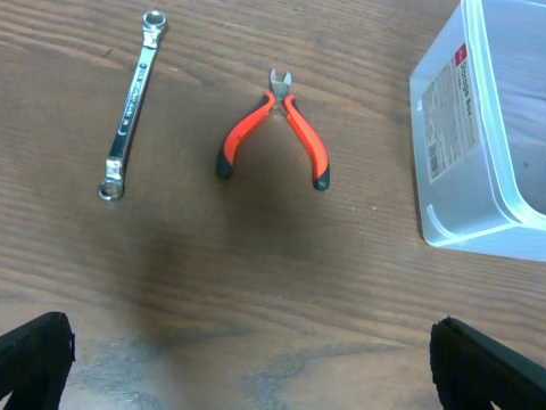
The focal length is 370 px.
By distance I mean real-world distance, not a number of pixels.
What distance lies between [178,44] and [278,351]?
0.827 ft

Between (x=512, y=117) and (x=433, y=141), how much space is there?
14.5 centimetres

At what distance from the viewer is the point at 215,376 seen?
0.737 feet

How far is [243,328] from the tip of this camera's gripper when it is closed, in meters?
0.151

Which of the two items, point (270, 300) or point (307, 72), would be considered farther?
point (307, 72)

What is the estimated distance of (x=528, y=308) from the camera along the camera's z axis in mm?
287

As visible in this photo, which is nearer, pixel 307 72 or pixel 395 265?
pixel 395 265

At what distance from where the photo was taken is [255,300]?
0.807 ft

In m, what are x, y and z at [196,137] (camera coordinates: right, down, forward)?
(-0.059, -0.051, 0.278)

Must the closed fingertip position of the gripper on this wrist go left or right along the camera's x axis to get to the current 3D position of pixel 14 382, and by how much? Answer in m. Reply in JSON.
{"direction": "left", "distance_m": 0.047}

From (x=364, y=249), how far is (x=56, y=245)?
21.2cm

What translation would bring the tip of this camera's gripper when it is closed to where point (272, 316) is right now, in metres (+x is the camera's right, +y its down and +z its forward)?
(0.006, 0.040, 0.150)

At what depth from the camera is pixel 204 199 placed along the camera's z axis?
263 millimetres

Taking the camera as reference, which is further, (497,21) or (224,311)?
(497,21)

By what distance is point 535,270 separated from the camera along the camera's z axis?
30.0 cm

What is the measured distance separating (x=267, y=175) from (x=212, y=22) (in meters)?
0.153

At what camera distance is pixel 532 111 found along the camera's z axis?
1.167ft

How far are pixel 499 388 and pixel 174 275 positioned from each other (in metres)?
0.201

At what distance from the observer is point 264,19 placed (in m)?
0.334

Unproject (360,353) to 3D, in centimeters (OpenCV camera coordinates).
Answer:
(5.8, 9.9, 24.8)

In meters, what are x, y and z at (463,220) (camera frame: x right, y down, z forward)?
(0.112, 0.009, 0.223)

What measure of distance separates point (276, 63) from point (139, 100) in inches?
4.78

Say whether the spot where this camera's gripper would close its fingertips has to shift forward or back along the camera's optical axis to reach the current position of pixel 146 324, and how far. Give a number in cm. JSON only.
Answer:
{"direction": "forward", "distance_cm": 13.1}

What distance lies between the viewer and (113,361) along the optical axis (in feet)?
0.706

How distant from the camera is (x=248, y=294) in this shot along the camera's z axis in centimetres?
24.6

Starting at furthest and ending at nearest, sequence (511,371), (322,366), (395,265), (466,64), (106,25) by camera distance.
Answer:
1. (106,25)
2. (395,265)
3. (322,366)
4. (466,64)
5. (511,371)

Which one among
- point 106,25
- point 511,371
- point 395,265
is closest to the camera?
point 511,371
